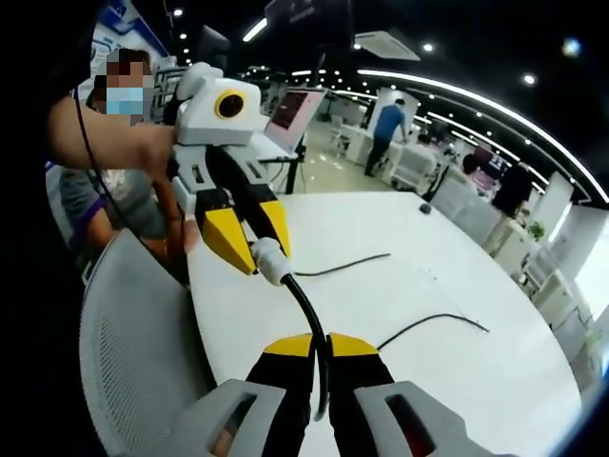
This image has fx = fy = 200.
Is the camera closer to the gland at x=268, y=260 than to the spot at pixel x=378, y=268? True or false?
true
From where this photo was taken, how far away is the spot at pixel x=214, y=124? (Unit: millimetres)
I'd estimate 131 mm.
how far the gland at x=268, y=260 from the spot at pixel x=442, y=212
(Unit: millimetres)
Straight line: 1311 mm.
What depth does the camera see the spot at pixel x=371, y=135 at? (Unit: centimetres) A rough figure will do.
It's 368 cm away.
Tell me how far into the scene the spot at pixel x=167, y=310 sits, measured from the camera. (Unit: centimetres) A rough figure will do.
Depth: 26 cm.
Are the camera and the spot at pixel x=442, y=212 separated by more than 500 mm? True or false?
true
